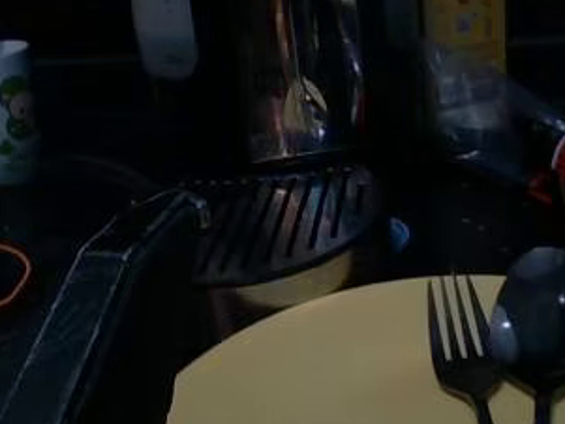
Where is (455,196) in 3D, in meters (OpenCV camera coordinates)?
(0.098, -0.009, 0.430)

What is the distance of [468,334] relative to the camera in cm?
27.4

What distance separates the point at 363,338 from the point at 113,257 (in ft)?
0.676

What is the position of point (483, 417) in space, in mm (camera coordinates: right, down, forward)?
(63, 64, 243)

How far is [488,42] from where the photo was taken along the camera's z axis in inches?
19.57

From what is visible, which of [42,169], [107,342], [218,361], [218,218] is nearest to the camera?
[107,342]

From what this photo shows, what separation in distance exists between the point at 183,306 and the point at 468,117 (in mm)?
363

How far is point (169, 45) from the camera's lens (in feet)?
1.336

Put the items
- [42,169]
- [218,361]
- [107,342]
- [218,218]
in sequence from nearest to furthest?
[107,342] → [218,361] → [218,218] → [42,169]

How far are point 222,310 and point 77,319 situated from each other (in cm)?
24.0

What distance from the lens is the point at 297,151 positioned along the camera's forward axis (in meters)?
0.400

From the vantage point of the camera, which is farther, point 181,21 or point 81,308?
point 181,21

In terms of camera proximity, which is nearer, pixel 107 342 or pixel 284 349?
pixel 107 342

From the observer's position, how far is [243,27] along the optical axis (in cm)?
38.2

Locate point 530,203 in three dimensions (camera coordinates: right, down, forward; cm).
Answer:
(13.5, -0.5, 40.8)

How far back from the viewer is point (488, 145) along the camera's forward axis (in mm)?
428

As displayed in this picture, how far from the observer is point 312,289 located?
322 mm

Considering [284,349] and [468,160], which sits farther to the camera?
[468,160]

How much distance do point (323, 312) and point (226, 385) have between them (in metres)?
0.049

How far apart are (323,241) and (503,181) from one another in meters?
0.143

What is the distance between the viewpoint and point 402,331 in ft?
0.934

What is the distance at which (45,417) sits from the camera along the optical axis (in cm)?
7.0

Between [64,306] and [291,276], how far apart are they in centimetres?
24.1
